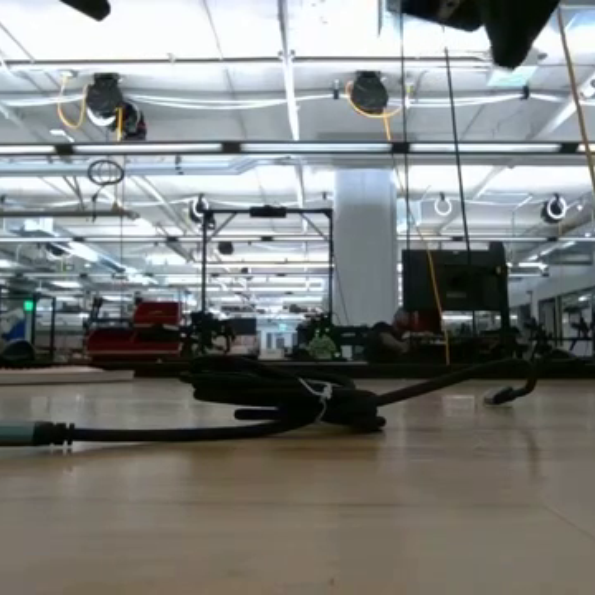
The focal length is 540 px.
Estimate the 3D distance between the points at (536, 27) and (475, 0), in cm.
11.8
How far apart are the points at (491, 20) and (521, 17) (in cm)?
1.6
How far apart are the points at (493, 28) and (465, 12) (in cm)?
11.1
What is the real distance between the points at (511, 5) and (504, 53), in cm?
2.1
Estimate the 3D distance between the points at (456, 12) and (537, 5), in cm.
11.2
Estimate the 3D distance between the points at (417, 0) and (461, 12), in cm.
3.2
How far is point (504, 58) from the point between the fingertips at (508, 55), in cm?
0.2
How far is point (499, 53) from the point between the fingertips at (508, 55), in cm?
0.4
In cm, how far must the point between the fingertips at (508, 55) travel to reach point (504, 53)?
0.4
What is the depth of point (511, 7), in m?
0.250
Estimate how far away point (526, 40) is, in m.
0.255
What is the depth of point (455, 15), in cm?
35.2
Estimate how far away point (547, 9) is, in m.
0.254
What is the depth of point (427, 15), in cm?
34.9
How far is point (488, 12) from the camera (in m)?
0.267
